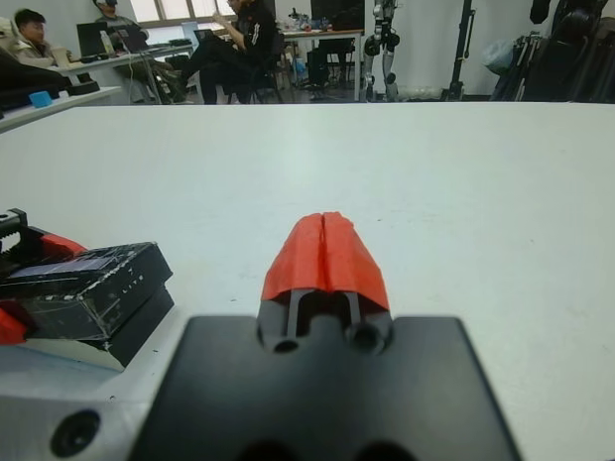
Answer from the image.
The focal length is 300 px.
camera range to the point at (446,153) = 37.1 centimeters.
more distant of the point at (438,108) / the point at (566,134) = The point at (438,108).
the point at (289,16) range from camera = 293.6 centimeters.
distance from camera to the point at (502,248) = 20.7 centimeters.
measured distance the point at (231,307) to the point at (566,134) = 49.2 centimeters.
closest between the point at (231,307) and the point at (225,146) = The point at (231,307).
